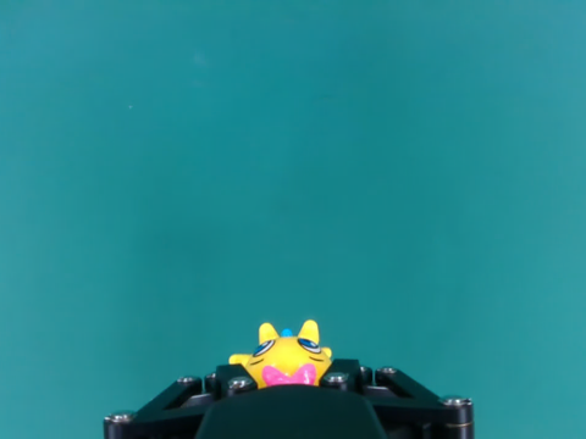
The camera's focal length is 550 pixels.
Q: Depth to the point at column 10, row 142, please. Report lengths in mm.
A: 406 millimeters
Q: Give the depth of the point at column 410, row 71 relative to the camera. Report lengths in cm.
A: 39.9 centimeters
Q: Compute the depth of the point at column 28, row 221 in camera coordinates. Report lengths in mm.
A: 401 millimeters
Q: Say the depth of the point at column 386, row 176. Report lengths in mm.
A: 393 millimeters
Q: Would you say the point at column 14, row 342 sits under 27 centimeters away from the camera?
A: no
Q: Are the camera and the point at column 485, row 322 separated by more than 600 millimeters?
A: no
